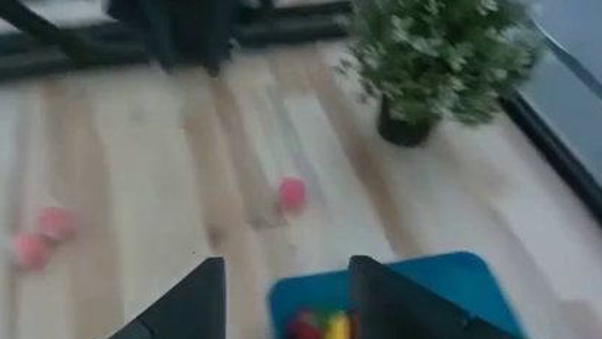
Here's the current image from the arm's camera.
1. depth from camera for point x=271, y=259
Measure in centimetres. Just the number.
46
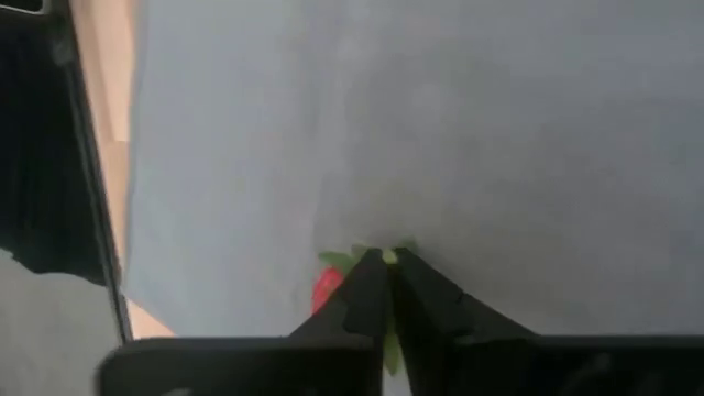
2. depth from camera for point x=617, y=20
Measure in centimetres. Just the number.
8
